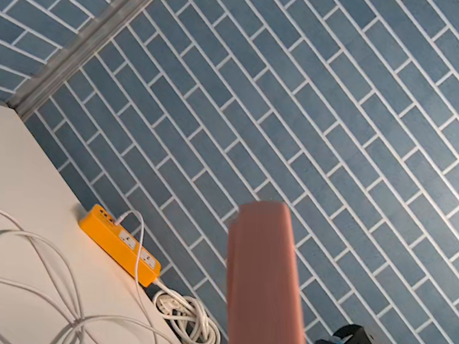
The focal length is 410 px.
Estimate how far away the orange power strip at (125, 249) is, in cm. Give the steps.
Physical size ≈ 15.6 cm
Endpoints: (88, 213), (156, 278)
Size in pixels = √((156 − 88)² + (278 − 213)²) = 94 px
Depth = focal length × physical size ÷ size in pixels = 410 × 15.6 ÷ 94 = 68.0 cm
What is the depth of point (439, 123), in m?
0.729
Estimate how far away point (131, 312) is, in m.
0.638
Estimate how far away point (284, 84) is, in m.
0.753
